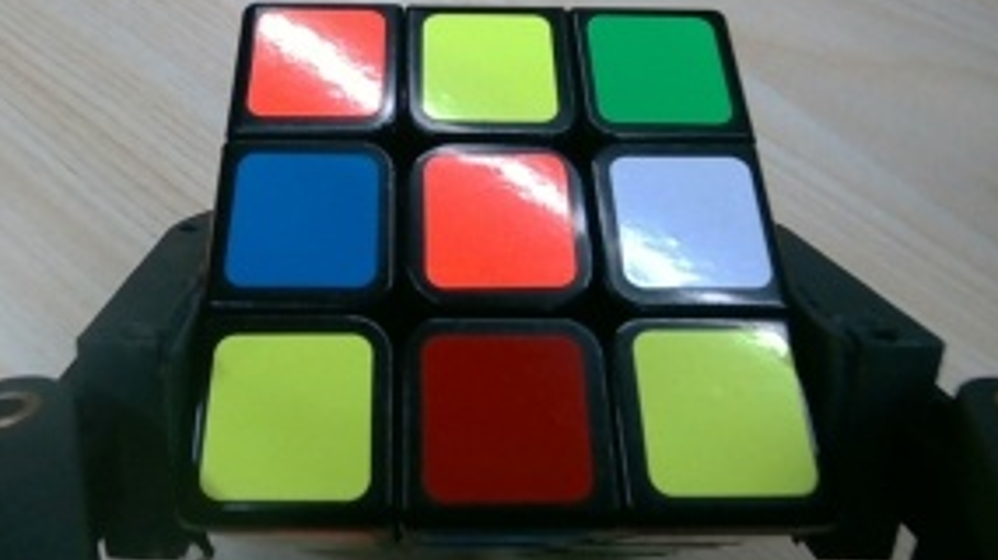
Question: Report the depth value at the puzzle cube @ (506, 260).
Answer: 6.8 cm

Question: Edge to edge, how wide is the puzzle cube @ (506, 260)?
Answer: 5.1 cm

